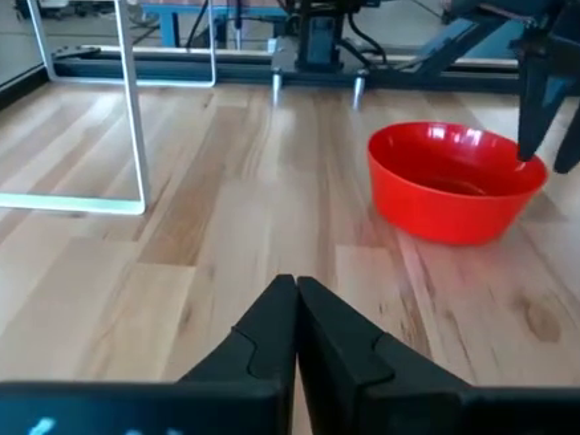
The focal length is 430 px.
Is point (301, 0) farther from the camera than point (370, 232), or is it the other way around? point (301, 0)
What's the camera depth reading for point (392, 187) (centimetres)? 28
Please compare point (175, 357) and point (571, 49) and say which is nearer to the camera. point (175, 357)
which is nearer, point (264, 100) or point (560, 346) point (560, 346)
Tell me how far it is between point (370, 232) and point (571, 49). In centimetres, please. 15
